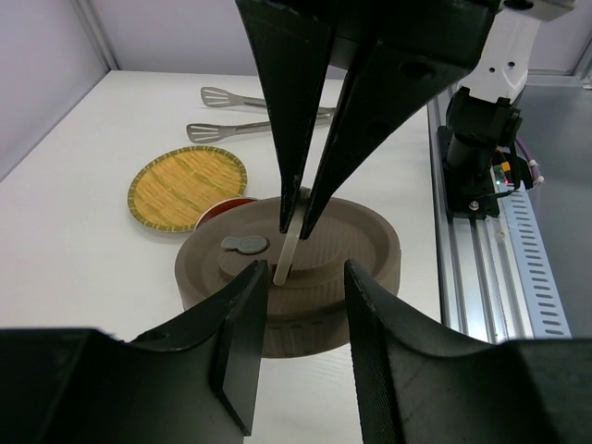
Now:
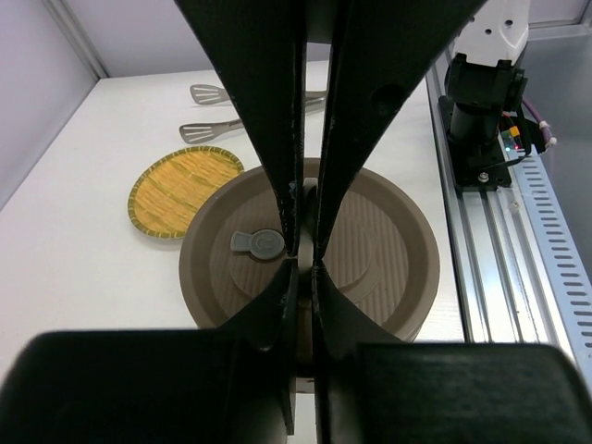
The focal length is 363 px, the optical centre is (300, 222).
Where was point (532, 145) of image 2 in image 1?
[521, 181]
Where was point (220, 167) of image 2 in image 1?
[223, 168]
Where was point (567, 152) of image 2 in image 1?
[553, 192]
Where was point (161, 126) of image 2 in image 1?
[168, 122]
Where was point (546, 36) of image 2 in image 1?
[542, 83]
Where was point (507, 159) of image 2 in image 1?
[497, 191]
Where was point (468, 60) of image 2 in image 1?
[471, 94]
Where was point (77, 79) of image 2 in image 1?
[88, 68]
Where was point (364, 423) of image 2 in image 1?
on the gripper
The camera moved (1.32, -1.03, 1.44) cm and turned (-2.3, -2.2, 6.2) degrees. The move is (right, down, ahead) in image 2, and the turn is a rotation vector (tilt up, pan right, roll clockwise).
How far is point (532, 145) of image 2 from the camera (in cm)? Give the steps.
Match in image 1: (521, 181)
Lens distortion: small
With the camera's turn undone = (521, 181) rotated by (2.3, 2.2, -6.2) degrees = (535, 140)
Parallax in y = 140 - 145 = -5 px, too small to triangulate
Depth ≈ 50.7 cm
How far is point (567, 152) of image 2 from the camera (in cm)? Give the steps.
Match in image 1: (553, 192)
Lens distortion: small
With the camera's turn undone = (553, 192) rotated by (2.3, 2.2, -6.2) degrees = (570, 147)
Parallax in y = 147 - 152 = -5 px, too small to triangulate
Depth ≈ 49.1 cm
